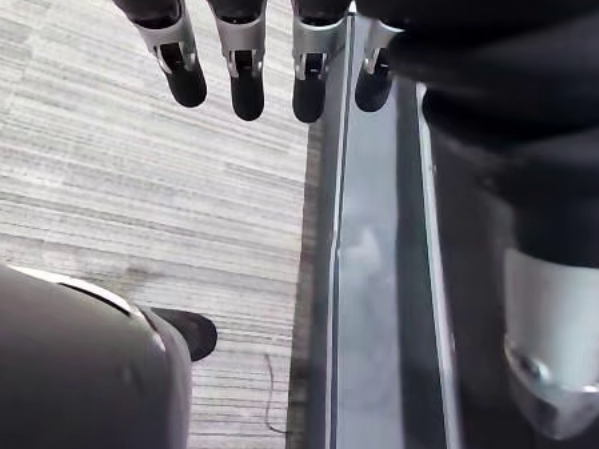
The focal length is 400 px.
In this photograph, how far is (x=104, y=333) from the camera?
0.152m

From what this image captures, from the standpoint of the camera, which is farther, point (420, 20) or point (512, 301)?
point (512, 301)

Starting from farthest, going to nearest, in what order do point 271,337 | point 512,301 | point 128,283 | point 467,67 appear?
point 271,337, point 128,283, point 512,301, point 467,67

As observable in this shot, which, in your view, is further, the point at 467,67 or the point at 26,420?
the point at 26,420

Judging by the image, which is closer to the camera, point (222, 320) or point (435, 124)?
point (435, 124)

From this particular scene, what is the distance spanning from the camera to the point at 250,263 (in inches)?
24.44

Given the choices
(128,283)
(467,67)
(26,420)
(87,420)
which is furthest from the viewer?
(128,283)

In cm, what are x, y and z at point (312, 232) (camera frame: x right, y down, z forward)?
(2.2, 1.3, 67.8)

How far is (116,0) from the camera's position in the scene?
93 millimetres

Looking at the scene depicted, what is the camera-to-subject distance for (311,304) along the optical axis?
638 millimetres

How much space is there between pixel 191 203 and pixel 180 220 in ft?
0.105

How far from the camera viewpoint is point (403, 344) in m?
0.538

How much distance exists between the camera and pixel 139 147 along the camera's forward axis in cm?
59.9

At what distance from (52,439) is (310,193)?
59.5cm

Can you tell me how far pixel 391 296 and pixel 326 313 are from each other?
0.096 meters

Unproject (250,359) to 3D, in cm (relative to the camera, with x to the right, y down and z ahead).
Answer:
(-7.0, 19.1, 58.1)

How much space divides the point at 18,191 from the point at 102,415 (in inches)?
19.15

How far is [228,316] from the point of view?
0.584 meters

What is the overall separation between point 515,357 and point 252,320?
53.1cm

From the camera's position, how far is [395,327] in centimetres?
53.9

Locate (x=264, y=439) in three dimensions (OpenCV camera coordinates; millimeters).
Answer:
(-47, 291, 560)

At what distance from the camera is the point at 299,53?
5.63 inches

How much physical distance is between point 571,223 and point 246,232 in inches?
22.75
